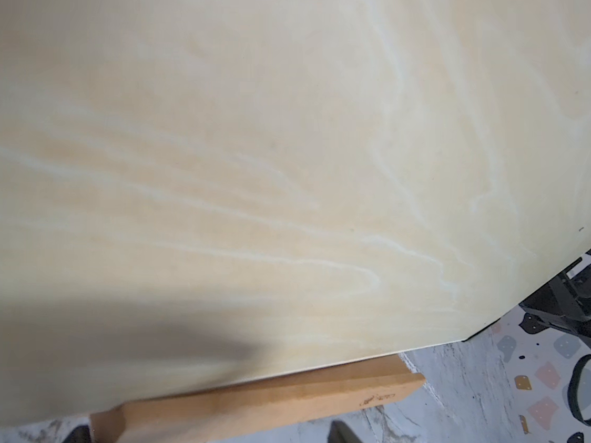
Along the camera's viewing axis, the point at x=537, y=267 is 21.6 cm out.
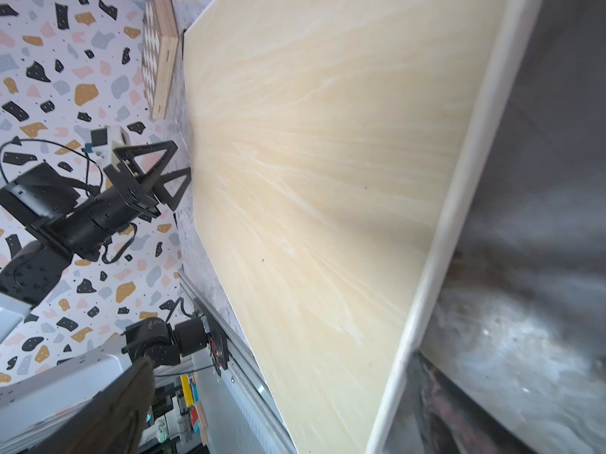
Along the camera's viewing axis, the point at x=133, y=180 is 32.5 cm out.
